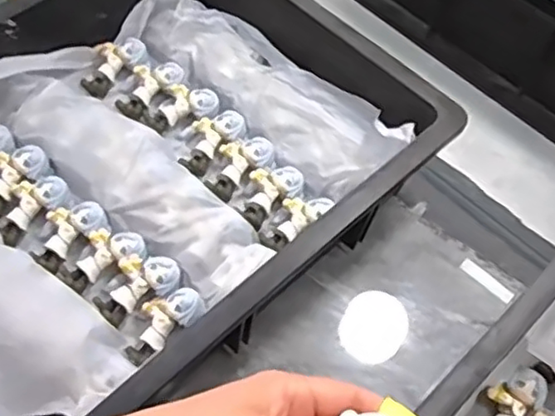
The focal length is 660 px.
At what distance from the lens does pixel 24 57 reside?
0.535 m

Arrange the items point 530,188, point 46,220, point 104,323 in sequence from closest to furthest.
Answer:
point 104,323
point 46,220
point 530,188

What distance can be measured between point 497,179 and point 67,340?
371mm

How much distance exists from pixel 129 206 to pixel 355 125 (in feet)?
0.613

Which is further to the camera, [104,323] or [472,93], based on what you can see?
[472,93]

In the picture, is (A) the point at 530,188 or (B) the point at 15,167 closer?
(B) the point at 15,167

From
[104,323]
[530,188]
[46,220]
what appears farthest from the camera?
[530,188]

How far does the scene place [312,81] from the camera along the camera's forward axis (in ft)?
1.791

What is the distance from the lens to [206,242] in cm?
47.7

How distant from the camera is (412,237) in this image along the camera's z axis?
1.724ft

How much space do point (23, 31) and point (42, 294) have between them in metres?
0.218

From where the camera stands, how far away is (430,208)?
54.5cm

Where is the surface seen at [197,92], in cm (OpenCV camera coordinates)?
(-6.8, -9.5, 55.5)

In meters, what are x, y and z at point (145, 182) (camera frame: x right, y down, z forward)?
(-0.101, -0.019, 0.502)

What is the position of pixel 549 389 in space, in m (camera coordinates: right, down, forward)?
(0.186, 0.125, 0.450)

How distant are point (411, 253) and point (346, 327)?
0.083 meters

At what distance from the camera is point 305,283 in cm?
49.5

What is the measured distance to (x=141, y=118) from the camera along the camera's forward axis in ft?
1.814

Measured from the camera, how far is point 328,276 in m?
0.502

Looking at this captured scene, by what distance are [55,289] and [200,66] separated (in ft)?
0.768

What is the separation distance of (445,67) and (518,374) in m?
0.307

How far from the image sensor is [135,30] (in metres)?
0.592

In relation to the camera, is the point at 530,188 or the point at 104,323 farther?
the point at 530,188
